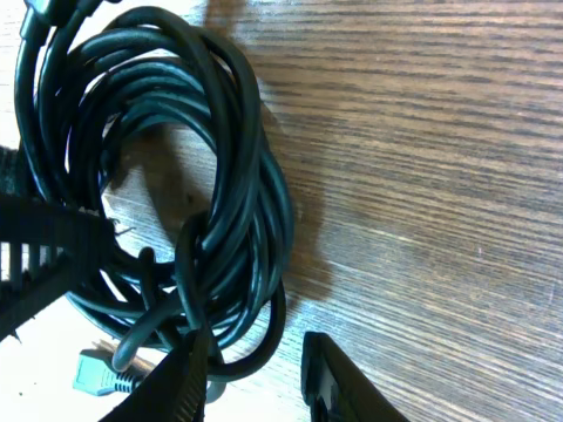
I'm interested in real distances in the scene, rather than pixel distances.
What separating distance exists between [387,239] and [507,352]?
4.6 cm

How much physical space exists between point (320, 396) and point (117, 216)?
0.428 ft

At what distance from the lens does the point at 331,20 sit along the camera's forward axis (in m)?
0.117

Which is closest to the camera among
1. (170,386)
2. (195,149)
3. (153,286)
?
(170,386)

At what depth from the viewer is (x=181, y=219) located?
158 mm

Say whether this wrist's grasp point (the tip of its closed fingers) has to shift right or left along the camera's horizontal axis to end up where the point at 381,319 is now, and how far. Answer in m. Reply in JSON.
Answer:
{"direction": "right", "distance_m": 0.038}

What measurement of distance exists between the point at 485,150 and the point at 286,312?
0.280 feet

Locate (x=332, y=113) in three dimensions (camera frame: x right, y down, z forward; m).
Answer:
(0.016, -0.031, 0.122)

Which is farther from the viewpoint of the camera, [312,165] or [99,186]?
[99,186]

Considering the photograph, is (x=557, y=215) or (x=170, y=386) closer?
(x=170, y=386)

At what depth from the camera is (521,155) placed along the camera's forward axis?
10.2 cm

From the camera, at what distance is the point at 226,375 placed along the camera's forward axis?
123 mm

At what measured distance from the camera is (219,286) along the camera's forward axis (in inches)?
4.68

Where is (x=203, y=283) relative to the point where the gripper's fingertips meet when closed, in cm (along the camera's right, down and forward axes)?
(-1.8, -1.3, 1.9)

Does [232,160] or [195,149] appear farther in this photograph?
[195,149]

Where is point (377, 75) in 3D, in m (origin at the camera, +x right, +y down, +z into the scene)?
(0.028, -0.040, 0.114)

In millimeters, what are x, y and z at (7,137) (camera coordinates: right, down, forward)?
(-159, -43, 210)

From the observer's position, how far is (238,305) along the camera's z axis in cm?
12.6

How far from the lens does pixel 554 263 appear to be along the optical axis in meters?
0.103

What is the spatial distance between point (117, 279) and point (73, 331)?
113 millimetres

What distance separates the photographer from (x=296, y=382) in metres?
0.148

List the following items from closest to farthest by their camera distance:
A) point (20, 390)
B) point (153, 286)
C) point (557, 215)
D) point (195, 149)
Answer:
point (557, 215)
point (153, 286)
point (195, 149)
point (20, 390)

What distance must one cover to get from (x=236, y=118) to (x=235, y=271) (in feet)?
0.153

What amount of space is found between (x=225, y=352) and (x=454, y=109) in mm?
123

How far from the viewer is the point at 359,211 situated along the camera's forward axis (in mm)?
124

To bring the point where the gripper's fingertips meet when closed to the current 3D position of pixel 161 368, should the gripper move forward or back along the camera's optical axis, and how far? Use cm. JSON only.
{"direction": "back", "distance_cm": 2.5}

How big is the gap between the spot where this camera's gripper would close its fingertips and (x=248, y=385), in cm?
7.7
